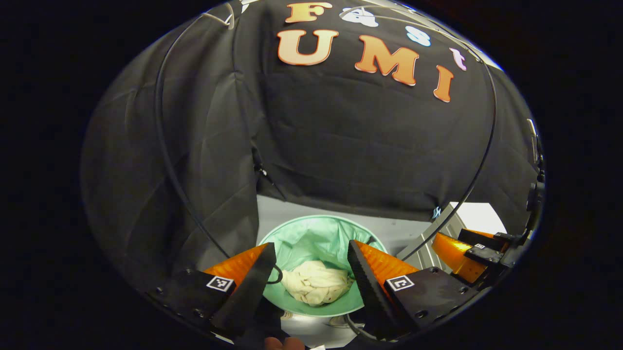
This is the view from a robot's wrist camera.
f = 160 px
Relative to the camera, is point (216, 249) nearer than point (305, 227)? Return a boolean. Answer: False
Camera-to-point (309, 135) range? Report lengths in metres. Answer: The camera is 0.846 m from point (309, 135).
Is point (229, 194) or is point (290, 253) the farther one from the camera? Answer: Point (229, 194) is more distant.
Find the distance between point (371, 120) and the camera. Report lengths in metres. Answer: It's 0.718 m away.
Range to point (326, 163)? Report lengths in metres. Answer: That's 0.938 m.
